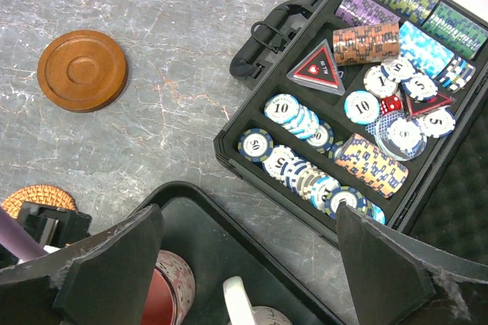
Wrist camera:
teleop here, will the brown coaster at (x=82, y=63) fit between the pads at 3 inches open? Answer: No.
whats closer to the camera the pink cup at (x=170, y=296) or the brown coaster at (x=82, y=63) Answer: pink cup
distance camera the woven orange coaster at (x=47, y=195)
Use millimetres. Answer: 369
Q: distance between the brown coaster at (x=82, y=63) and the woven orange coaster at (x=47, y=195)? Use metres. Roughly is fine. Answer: 0.17
